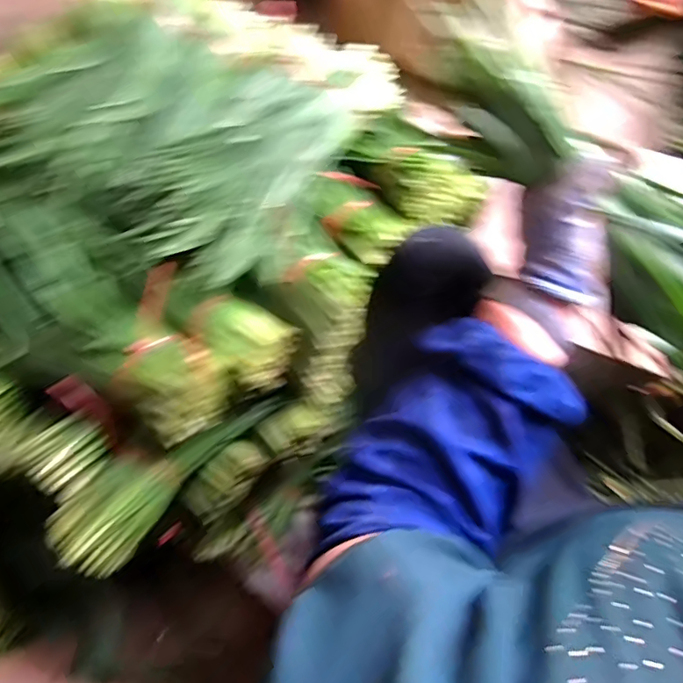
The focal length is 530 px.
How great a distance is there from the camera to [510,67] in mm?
324

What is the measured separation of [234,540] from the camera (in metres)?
0.808

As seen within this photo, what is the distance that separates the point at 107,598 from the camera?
35.58 inches

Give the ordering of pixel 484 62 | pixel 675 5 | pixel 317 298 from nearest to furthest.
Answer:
pixel 484 62, pixel 317 298, pixel 675 5

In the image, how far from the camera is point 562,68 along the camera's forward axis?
1093 millimetres

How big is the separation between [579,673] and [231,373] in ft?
1.654

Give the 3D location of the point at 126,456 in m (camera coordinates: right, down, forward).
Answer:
(-0.259, 0.133, 0.697)

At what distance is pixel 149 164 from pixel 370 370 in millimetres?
433

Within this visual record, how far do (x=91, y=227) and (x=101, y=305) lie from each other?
138 millimetres

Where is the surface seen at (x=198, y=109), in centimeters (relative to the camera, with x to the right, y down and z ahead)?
(-20.9, -34.6, 75.9)

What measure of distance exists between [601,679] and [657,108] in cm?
121.9

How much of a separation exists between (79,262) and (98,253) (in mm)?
27

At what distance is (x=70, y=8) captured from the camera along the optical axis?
0.812m

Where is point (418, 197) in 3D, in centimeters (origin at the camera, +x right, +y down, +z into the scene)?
(10.8, -20.6, 71.5)

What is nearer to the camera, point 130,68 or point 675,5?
point 130,68

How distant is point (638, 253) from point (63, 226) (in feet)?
2.278

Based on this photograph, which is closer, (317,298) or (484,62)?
(484,62)

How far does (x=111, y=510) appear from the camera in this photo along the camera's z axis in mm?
614

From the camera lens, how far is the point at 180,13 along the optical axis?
2.616 feet

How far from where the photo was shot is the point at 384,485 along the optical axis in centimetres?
36.5

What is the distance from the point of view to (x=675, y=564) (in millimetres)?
254

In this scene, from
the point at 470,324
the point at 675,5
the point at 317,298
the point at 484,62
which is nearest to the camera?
the point at 484,62

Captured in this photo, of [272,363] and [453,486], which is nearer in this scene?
[453,486]
